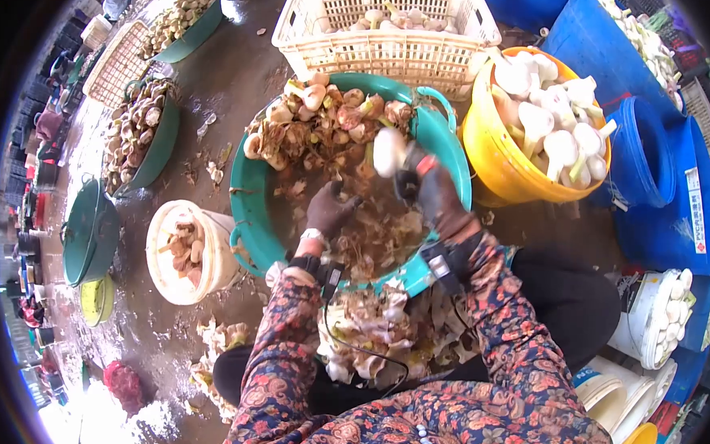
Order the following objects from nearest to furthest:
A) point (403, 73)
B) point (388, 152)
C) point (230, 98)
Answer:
1. point (388, 152)
2. point (403, 73)
3. point (230, 98)

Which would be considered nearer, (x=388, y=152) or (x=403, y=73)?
(x=388, y=152)

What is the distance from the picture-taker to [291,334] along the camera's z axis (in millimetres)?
325

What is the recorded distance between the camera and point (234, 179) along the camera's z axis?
1.782 ft

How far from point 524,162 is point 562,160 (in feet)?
0.23

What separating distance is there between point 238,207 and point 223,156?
333 millimetres

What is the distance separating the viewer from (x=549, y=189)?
0.968 ft

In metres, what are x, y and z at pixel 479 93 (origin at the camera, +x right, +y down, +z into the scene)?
(0.200, -0.214, 0.329)

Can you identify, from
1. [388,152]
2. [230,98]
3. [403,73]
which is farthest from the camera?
[230,98]

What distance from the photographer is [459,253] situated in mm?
271

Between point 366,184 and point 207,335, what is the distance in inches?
28.41

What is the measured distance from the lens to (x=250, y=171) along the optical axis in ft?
1.88

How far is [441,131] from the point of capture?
507 millimetres

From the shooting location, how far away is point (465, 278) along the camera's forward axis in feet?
0.93

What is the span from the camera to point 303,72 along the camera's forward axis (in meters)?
0.54

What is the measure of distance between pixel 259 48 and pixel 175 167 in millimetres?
571

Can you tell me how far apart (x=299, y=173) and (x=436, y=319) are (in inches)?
19.94

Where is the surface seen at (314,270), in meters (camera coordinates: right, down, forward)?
(-0.065, 0.077, 0.394)

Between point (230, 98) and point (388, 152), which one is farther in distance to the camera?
point (230, 98)

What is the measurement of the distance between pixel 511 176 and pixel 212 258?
612 millimetres

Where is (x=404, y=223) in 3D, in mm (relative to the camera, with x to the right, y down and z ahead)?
(119, 2, 585)

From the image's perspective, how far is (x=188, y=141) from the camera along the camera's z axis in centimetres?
76.7
